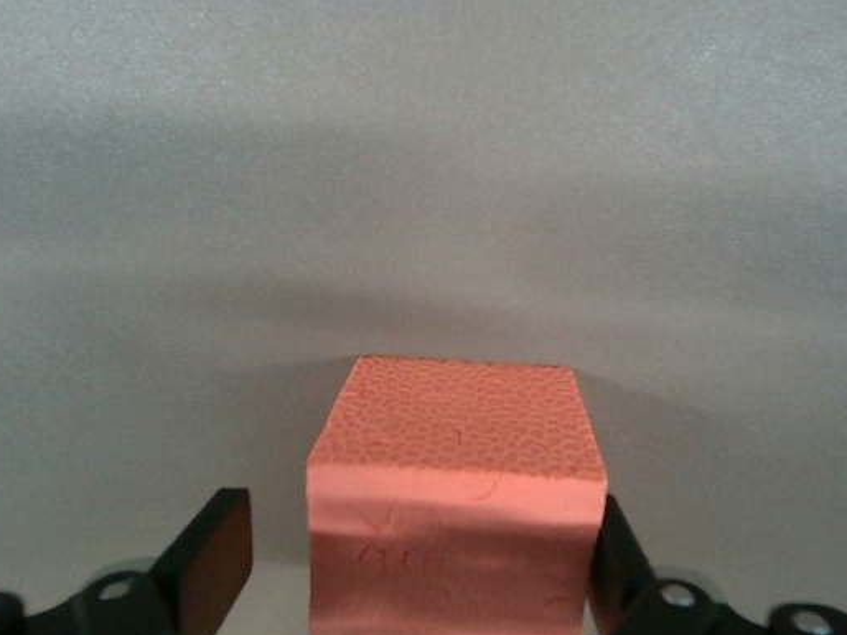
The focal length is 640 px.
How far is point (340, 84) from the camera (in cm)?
15.9
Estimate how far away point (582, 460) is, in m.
0.128
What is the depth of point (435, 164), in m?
0.163
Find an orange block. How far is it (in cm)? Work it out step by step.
Position in the image: (457, 477)
Edges: (308, 520), (600, 520)
Span in pixels = 600 - 308 = 292 px
Actual span ≈ 5.7 cm
Depth = focal length * actual span / span in pixels = 640 * 5.7 / 292 = 12.5 cm
